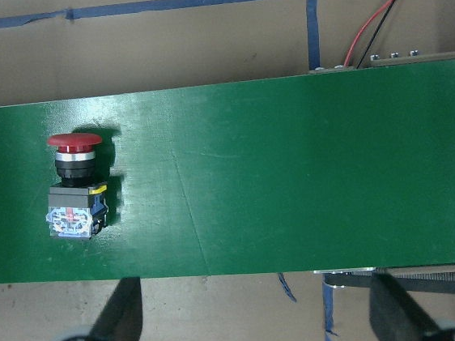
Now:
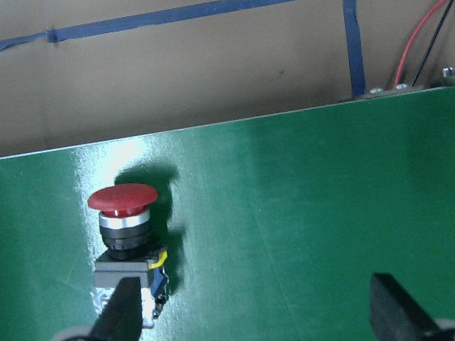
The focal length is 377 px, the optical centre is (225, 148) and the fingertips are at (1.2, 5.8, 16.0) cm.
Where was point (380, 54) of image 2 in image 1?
[333, 46]
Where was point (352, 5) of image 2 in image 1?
[313, 5]
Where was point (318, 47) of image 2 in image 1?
[284, 37]
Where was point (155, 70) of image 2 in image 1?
[151, 47]
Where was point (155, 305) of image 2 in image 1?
[93, 223]
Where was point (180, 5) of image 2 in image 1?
out of view
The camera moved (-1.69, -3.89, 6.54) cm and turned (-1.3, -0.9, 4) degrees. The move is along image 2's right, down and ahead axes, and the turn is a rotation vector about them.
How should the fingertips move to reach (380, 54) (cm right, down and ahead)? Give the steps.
Same point in image 1: (333, 46)
Lens distortion: small
Without the rotation = (333, 46) rotated by (1.3, 0.9, -4) degrees = (332, 29)
Shift in x = 332 − 380 = -48 px
Pixels from centre = 332 − 225 = 107 px
Depth = (focal length × move right − pixels from centre × move ahead) ÷ shift = (377 × (-1.69) − 107 × 6.54) ÷ (-48) = (-637.13 − 699.78) ÷ (-48) = -1336.91 ÷ (-48) = 27.9 cm
Right of the camera = (x − centre x) × depth ÷ focal length = (380 − 225) × 27.9 ÷ 377 = 11.5 cm
Down from the camera = (y − centre y) × depth ÷ focal length = (54 − 148) × 27.9 ÷ 377 = -7.0 cm
From the fingertips = (right, down, depth) − fingertips = (11.5, -7.0, 27.9) − (1.2, 5.8, 16.0) = (10.3, -12.8, 11.9) cm
Between the fingers? no
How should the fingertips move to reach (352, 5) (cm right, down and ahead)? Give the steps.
Same point in image 1: (313, 5)
Lens distortion: small
Without the rotation = (313, 5) rotated by (1.3, 0.9, -4) degrees = (309, -12)
Shift in x = 309 − 352 = -43 px
Pixels from centre = 309 − 225 = 84 px
Depth = (focal length × move right − pixels from centre × move ahead) ÷ shift = (377 × (-1.69) − 84 × 6.54) ÷ (-43) = (-637.13 − 549.36) ÷ (-43) = -1186.49 ÷ (-43) = 27.6 cm
Right of the camera = (x − centre x) × depth ÷ focal length = (352 − 225) × 27.6 ÷ 377 = 9.3 cm
Down from the camera = (y − centre y) × depth ÷ focal length = (5 − 148) × 27.6 ÷ 377 = -10.5 cm
From the fingertips = (right, down, depth) − fingertips = (9.3, -10.5, 27.6) − (1.2, 5.8, 16.0) = (8.1, -16.3, 11.6) cm
Between the fingers? no
